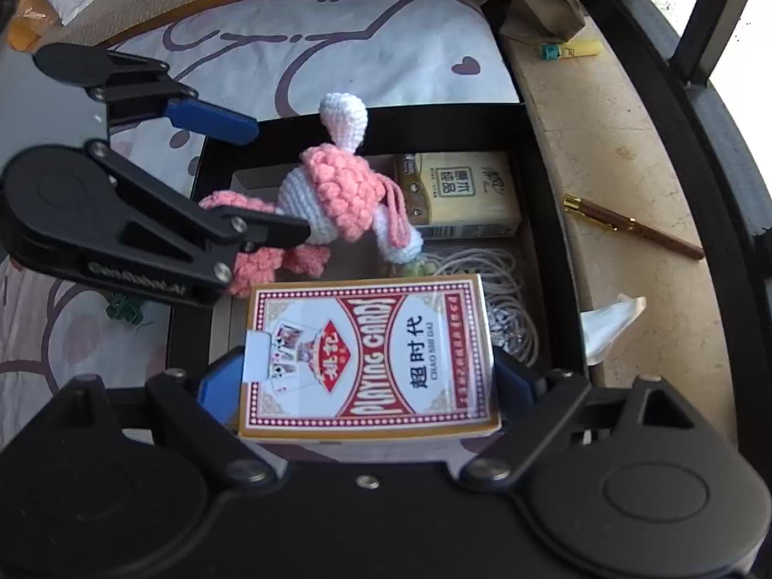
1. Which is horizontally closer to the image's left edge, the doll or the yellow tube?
the doll
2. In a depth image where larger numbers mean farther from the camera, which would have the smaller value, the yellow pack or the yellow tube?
the yellow pack
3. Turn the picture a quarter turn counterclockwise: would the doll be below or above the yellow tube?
below
